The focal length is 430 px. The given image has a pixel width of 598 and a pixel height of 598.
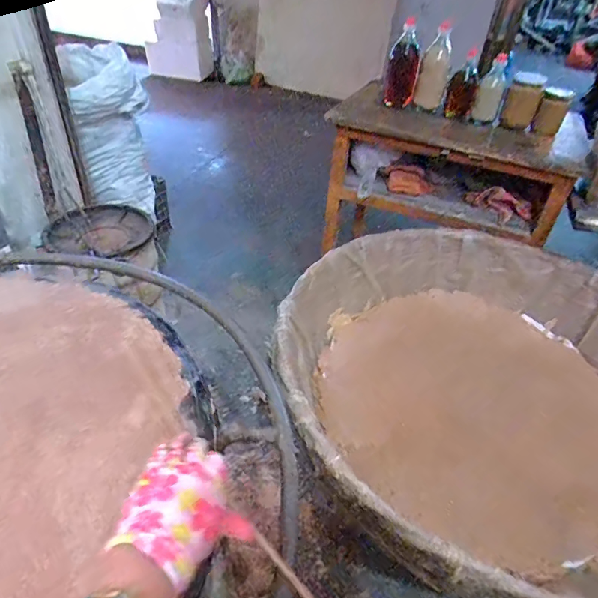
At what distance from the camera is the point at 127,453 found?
451 millimetres

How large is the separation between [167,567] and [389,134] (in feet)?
3.40

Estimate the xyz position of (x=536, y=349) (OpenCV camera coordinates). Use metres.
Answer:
(0.520, 0.111, 0.953)

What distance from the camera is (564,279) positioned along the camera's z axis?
0.94 m

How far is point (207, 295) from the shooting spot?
2.25 meters

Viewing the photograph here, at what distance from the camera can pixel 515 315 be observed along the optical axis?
40.31 inches

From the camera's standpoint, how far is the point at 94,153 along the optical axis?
1.50 meters

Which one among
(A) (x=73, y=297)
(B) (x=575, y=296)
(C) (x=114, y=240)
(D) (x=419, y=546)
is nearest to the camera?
(D) (x=419, y=546)

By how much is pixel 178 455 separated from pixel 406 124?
940mm

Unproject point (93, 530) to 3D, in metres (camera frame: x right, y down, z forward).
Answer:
(-0.189, 0.212, 0.399)

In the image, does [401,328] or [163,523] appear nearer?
[163,523]

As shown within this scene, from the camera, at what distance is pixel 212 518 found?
349 mm

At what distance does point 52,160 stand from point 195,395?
1.06 metres

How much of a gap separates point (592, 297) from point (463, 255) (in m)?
0.28

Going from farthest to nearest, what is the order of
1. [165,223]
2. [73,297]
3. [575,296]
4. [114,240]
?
[165,223] → [114,240] → [575,296] → [73,297]

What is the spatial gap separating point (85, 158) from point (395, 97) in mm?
1055

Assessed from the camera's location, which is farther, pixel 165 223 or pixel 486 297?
pixel 165 223

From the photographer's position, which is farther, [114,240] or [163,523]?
[114,240]

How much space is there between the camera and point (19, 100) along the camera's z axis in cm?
111.4

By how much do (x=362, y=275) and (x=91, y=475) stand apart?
690mm

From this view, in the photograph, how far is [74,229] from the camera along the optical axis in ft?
3.68

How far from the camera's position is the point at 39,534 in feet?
1.28

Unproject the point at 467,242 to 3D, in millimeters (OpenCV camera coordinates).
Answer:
(395, -133, 1022)
